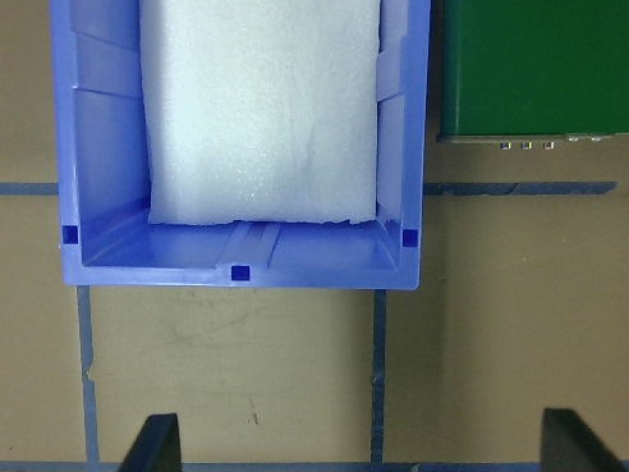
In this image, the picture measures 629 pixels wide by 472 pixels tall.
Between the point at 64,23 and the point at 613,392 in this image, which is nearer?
the point at 64,23

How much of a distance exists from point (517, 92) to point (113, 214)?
0.27 meters

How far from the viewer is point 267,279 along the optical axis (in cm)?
33.4

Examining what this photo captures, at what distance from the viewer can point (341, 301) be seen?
48.2 cm

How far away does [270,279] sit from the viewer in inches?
13.17

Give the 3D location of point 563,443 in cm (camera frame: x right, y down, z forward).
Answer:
(5.6, 4.6, 13.5)

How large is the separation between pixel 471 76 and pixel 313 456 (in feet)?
1.09

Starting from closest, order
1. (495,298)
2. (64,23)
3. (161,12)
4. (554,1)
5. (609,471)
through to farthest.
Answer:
(609,471) → (64,23) → (554,1) → (161,12) → (495,298)

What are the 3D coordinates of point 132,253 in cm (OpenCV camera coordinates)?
(-11.2, 1.1, 36.3)

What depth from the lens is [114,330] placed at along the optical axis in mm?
485

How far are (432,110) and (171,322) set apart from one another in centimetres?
26.7

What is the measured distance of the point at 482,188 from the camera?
1.526 feet

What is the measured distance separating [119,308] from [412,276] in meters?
0.26

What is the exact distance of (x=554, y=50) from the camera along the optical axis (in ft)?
1.23

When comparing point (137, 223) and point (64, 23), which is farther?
point (137, 223)

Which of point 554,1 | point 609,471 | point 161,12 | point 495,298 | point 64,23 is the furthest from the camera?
point 495,298

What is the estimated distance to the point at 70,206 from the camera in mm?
328

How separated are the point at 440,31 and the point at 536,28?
0.07m

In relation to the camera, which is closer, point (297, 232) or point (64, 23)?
point (64, 23)

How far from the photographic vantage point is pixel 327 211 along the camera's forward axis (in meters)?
0.43

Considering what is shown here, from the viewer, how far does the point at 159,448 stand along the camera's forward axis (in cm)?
13.0

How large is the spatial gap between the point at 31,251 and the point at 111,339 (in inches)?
3.75

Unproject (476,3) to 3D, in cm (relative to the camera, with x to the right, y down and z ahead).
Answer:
(10.2, -14.7, 37.0)
